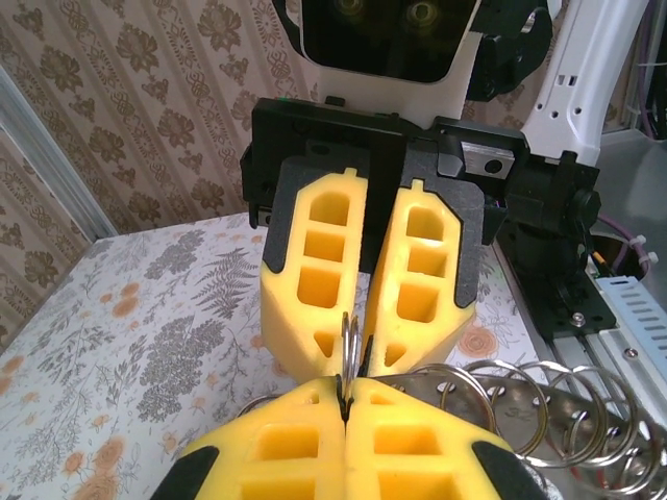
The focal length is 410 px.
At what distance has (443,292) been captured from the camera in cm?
10.8

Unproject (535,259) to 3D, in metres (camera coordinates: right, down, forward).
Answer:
(0.210, 0.010, 0.429)

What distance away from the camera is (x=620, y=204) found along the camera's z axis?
1.732 feet

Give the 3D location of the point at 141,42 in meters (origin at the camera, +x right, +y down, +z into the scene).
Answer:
(-0.304, -0.324, 0.624)

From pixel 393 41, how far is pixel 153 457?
43.5cm

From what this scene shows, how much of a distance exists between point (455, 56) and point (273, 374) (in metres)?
0.395

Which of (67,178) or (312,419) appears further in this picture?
(67,178)

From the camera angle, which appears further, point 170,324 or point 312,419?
point 170,324

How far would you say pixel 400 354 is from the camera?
10.3cm

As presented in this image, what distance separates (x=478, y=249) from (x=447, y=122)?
0.172ft

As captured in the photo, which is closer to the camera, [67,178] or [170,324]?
[170,324]

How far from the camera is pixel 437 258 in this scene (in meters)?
0.113

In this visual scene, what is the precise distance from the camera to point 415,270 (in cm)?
11.6

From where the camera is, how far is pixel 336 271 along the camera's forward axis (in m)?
0.107

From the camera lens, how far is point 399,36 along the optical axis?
10.9 centimetres

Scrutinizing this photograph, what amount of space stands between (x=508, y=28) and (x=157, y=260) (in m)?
0.678

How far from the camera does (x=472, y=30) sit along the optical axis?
0.107 metres
